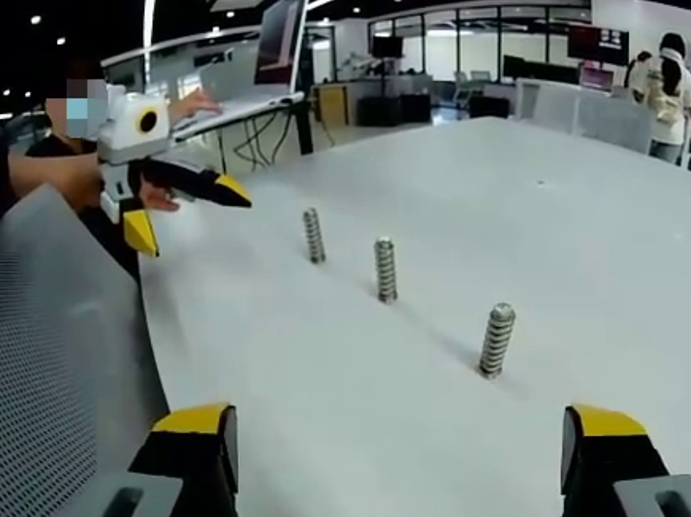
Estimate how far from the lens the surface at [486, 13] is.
The surface at [486, 13] sits 4.43 m from the camera.
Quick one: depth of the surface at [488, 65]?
The surface at [488, 65] lies at roughly 4.85 m from the camera.
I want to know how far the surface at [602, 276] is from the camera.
Relative to the camera, the surface at [602, 276] sits at a depth of 0.27 m.
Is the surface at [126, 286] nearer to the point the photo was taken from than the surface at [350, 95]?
yes
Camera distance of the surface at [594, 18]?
The surface at [594, 18] appears at a camera distance of 3.08 m.
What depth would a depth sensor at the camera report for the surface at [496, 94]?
Seen from the camera, the surface at [496, 94] lies at a depth of 4.18 m.
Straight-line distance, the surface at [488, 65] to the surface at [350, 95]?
The estimated distance from the surface at [350, 95] to the surface at [488, 65] is 2.51 m.
